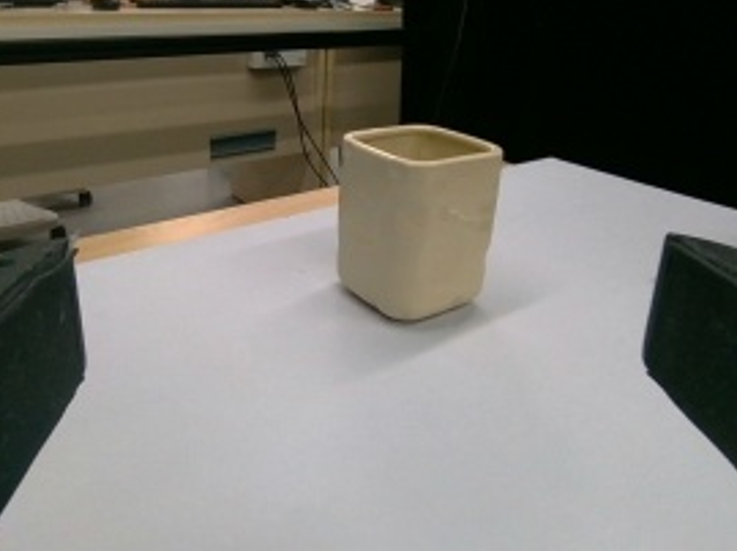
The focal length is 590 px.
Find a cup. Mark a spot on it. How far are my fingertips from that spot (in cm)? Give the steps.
Where the fingertips would meet: pixel (351, 262), depth: about 11.4 cm
Cup: pixel (418, 170), depth: about 33.0 cm
Forward = object depth - fingertip depth = 33.0 - 11.4 = 21.6 cm
Right of the fingertips: about 5.6 cm
Down from the fingertips: about -3.7 cm
Distance = sqrt(forward^2 + right^2 + down^2) = sqrt(21.6^2 + 5.6^2 + (-3.7)^2) = 22.6 cm
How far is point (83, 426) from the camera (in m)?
0.28
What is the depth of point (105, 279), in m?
0.42
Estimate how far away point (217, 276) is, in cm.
43.1
